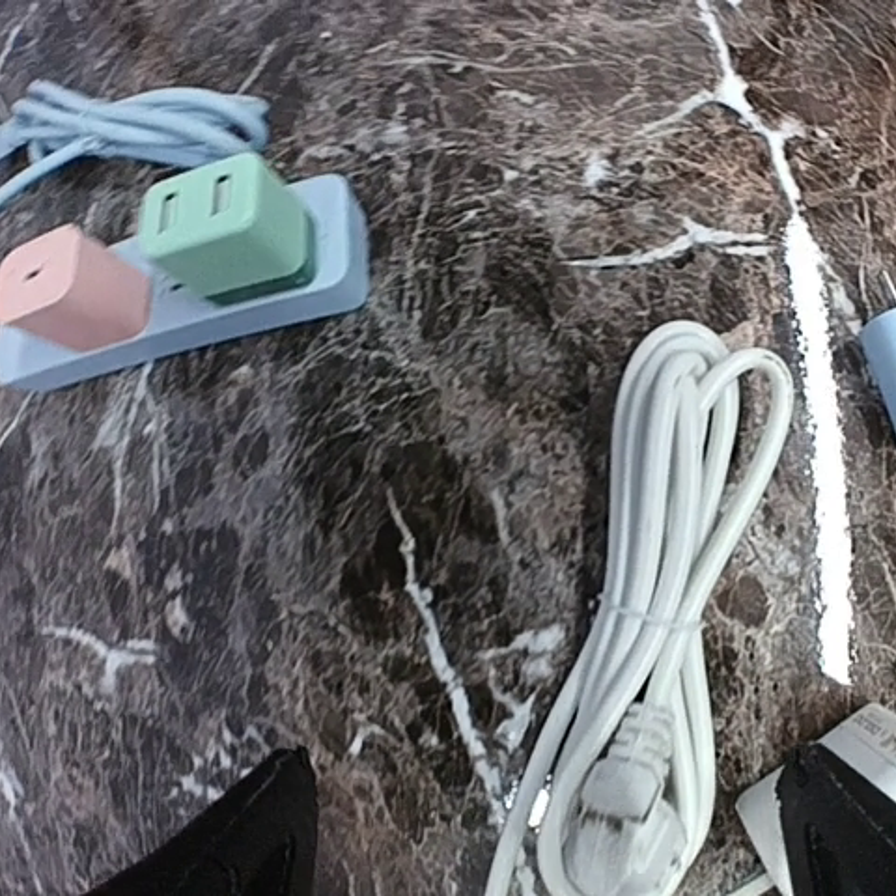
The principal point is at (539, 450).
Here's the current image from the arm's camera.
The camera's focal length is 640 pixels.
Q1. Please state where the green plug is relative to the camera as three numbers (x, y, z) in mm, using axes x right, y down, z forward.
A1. (-81, -57, 146)

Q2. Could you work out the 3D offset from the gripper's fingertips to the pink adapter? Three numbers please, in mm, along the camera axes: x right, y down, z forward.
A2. (-147, -102, 61)

